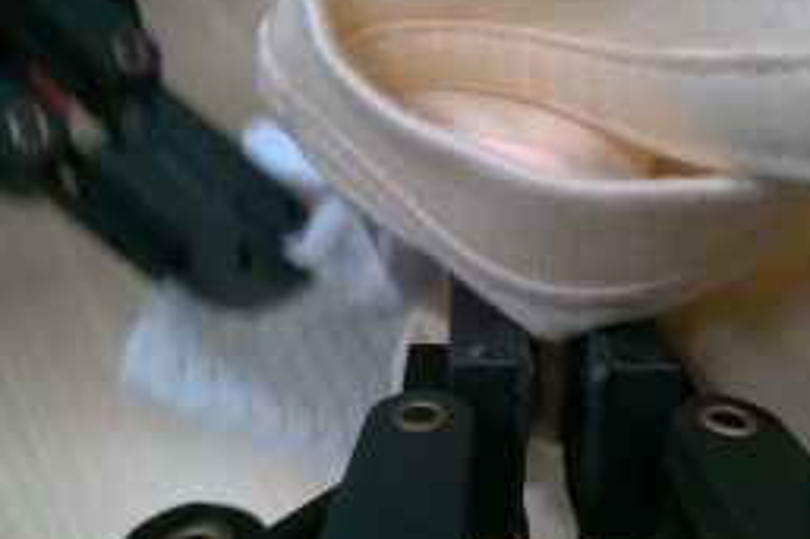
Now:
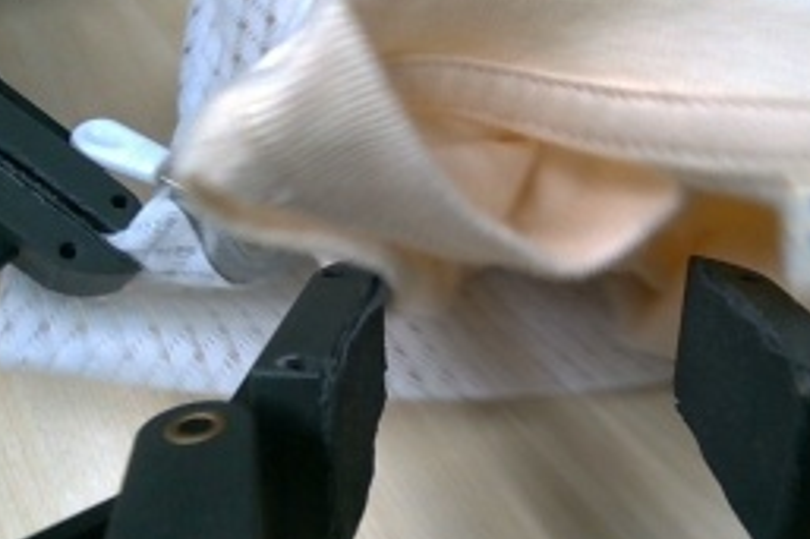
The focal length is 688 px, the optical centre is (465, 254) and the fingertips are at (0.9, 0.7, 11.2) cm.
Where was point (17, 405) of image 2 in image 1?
[132, 437]
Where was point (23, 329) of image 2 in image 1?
[160, 355]
